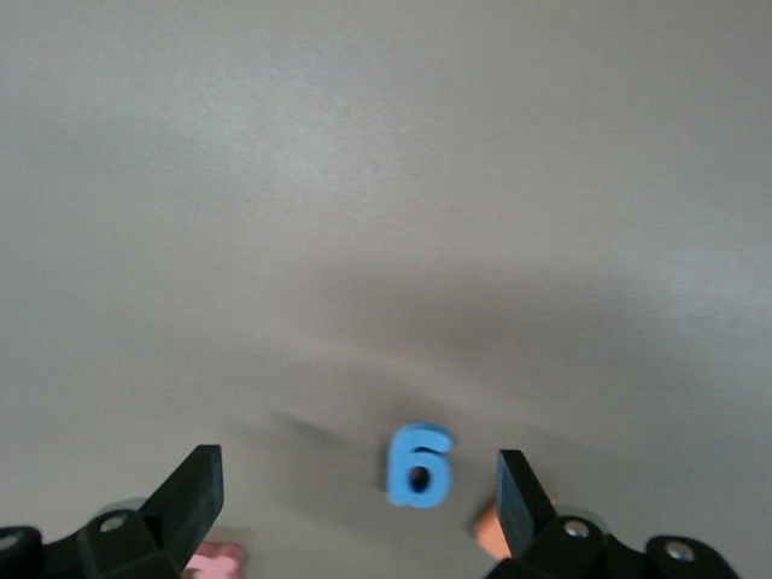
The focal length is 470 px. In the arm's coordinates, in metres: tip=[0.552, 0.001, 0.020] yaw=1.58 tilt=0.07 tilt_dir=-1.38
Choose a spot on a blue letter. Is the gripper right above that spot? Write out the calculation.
Blue letter: at (419, 469)
Going straight down, the gripper lands at: (369, 439)
Offset right in the picture ≈ 0.020 m
Offset up in the picture ≈ -0.012 m
Picture right, in the arm's axes = (cos(yaw), sin(yaw)) = (cos(1.58), sin(1.58)) = (-0.009, 1.000)
Picture up, in the arm's axes = (-sin(yaw), cos(yaw)) = (-1.000, -0.009)
Move = offset right * picture right + offset up * picture up = 0.020 * (-0.009, 1.000) + (-0.012) * (-1.000, -0.009) = (0.012, 0.020) m
New position = tip + move = (0.552, 0.001) + (0.012, 0.020) = (0.564, 0.021) m
Distance to move = sqrt(0.012^2 + 0.020^2) = 0.023 m
Lined up (within 0.02 m)? 0.023 >= 0.02, so no
